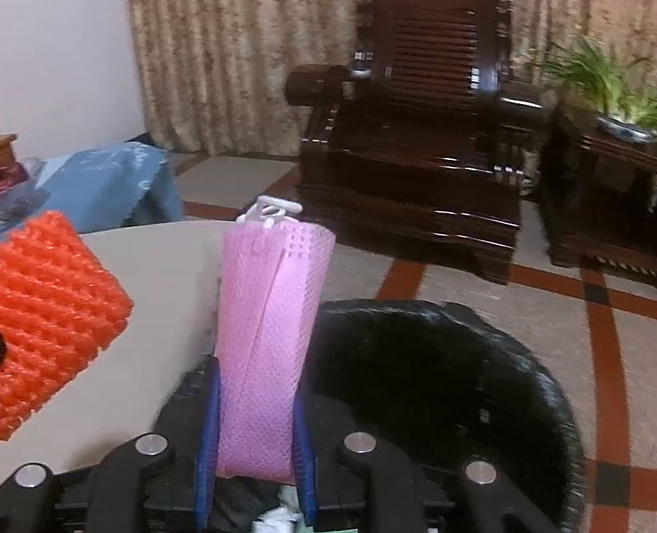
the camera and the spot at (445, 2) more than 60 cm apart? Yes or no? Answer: yes
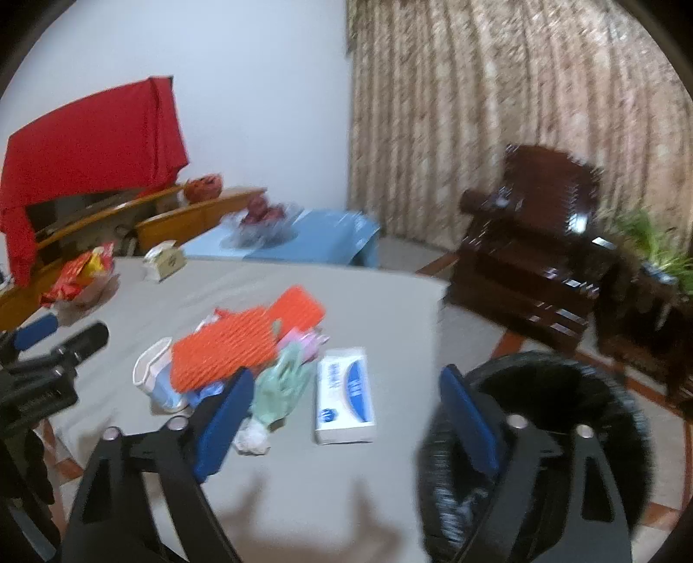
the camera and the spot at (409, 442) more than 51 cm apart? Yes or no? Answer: no
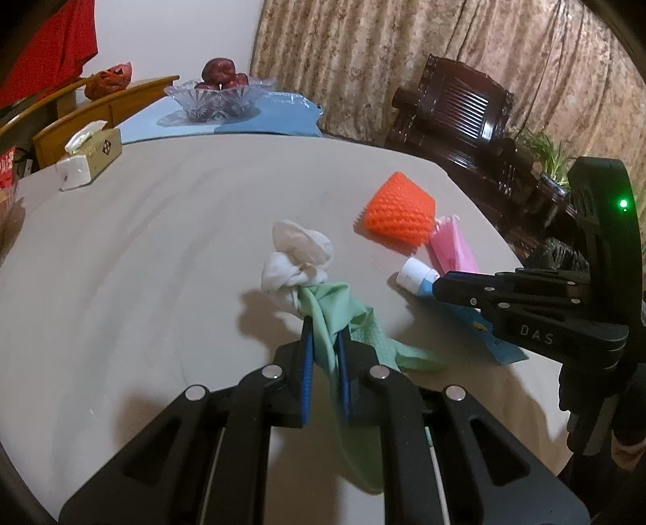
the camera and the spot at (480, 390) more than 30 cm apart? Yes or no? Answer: no
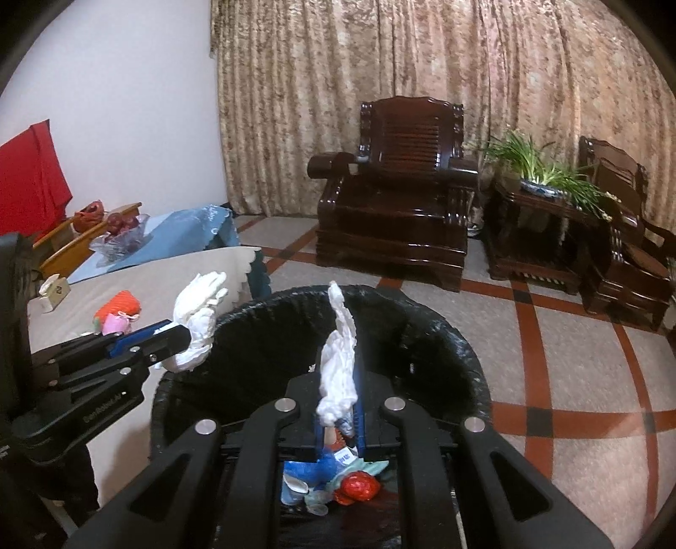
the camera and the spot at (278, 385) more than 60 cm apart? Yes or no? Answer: no
